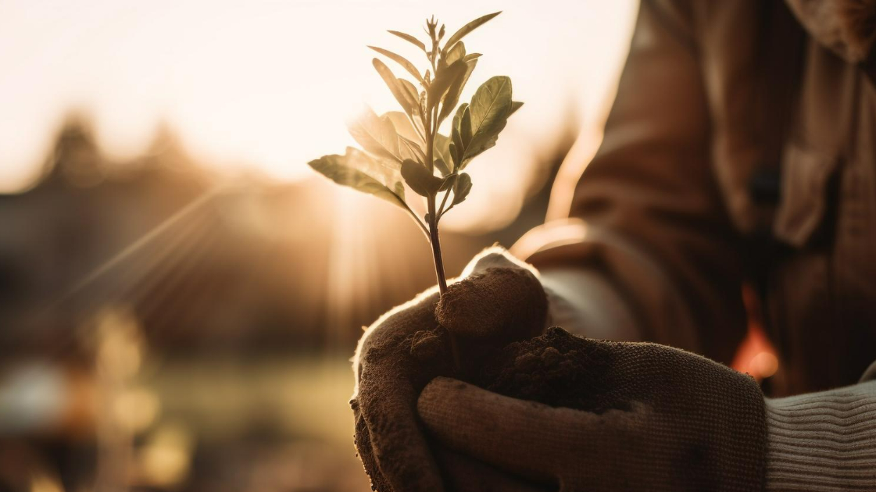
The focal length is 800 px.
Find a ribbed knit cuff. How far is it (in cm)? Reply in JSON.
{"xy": [849, 482], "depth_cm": 38.7}
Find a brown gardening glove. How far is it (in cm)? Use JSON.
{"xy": [598, 474], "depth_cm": 34.1}
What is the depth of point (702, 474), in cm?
36.6
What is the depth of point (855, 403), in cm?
41.3
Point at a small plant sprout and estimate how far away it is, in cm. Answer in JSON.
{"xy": [418, 131], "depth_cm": 34.4}
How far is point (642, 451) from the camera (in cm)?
35.2
